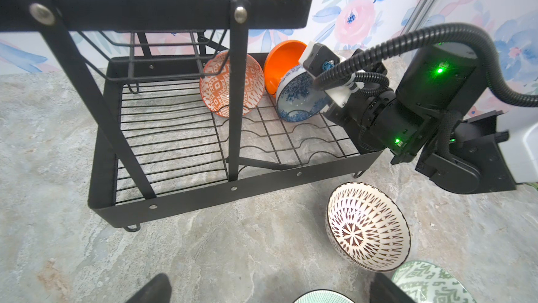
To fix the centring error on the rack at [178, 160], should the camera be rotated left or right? left
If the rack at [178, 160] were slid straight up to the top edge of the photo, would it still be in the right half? no
